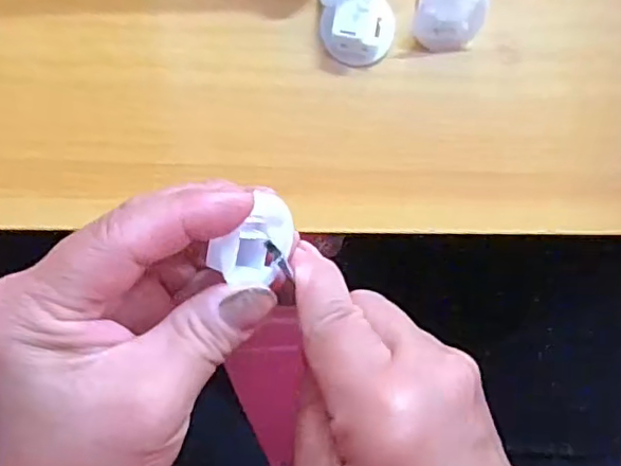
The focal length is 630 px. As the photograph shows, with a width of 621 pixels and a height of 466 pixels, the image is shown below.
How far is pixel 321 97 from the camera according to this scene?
0.954 feet

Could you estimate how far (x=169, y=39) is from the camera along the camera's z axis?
11.24 inches

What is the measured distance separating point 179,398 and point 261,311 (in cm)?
3.7

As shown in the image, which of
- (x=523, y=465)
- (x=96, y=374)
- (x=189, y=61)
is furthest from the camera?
(x=523, y=465)

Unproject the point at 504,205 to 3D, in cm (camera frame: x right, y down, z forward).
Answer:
(8.8, -1.2, 28.8)

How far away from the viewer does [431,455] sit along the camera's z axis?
0.171 meters

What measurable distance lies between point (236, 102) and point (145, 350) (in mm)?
134

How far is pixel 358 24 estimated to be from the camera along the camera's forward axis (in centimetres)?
27.9

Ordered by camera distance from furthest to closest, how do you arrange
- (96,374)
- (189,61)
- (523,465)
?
(523,465)
(189,61)
(96,374)

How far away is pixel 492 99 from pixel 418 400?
171 mm

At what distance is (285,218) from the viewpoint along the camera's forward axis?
0.719 feet

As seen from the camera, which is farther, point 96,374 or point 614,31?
point 614,31

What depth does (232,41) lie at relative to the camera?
288 millimetres

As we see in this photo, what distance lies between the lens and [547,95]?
29.8 centimetres

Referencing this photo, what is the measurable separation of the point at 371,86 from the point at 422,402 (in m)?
0.166

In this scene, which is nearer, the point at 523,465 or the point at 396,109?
the point at 396,109

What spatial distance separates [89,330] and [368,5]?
0.182m

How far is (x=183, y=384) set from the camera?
19.0 centimetres

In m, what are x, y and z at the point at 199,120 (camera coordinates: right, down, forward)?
(-0.049, -0.049, 0.282)

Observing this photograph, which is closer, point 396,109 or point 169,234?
point 169,234

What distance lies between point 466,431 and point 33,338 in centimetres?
12.6

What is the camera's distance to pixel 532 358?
373mm

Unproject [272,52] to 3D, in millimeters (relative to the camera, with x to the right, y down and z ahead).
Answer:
(-17, -80, 290)
